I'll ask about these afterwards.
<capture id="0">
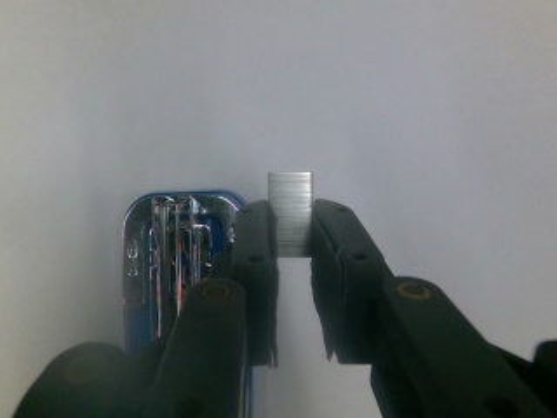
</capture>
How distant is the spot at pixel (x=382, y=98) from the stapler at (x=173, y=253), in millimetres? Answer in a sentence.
It's about 124mm.
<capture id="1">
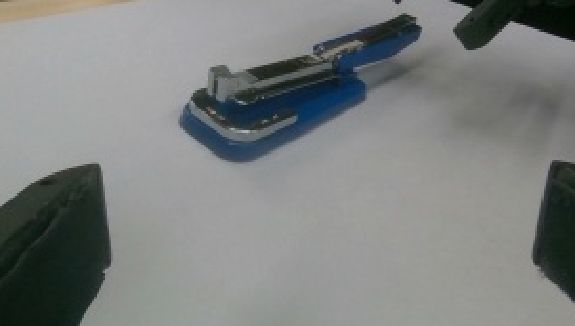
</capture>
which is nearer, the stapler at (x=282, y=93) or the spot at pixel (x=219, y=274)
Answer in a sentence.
That's the spot at pixel (x=219, y=274).
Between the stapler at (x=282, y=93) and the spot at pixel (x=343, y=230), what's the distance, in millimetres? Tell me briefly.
About 94mm, straight-line.
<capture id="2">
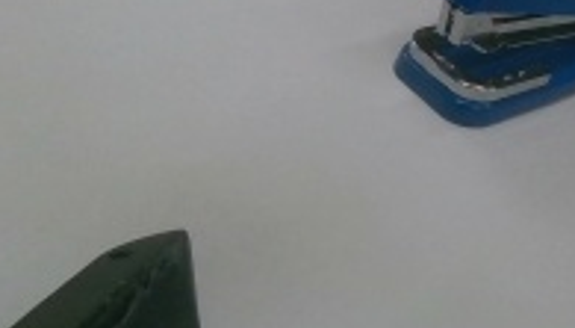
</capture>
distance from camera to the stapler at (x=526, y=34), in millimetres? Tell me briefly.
Roughly 272mm from the viewpoint.
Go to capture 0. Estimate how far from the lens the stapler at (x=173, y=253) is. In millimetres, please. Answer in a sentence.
That's 154mm.
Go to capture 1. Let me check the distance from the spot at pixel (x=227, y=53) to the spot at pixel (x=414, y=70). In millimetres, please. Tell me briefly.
Around 158mm, point to point.
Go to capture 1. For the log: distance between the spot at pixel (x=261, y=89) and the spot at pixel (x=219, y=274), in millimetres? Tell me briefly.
117mm or so.
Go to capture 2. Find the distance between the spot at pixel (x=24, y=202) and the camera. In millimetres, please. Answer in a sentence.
The camera is 219mm from the spot at pixel (x=24, y=202).
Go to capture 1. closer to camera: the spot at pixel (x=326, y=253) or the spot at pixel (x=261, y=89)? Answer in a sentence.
The nearer one is the spot at pixel (x=326, y=253).
